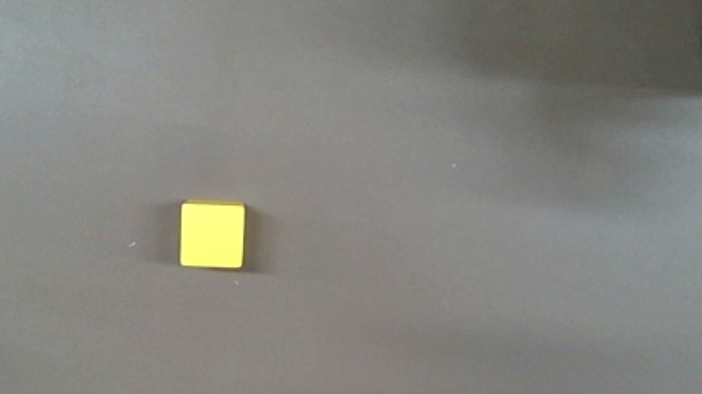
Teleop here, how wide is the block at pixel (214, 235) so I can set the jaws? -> 5.6 cm.
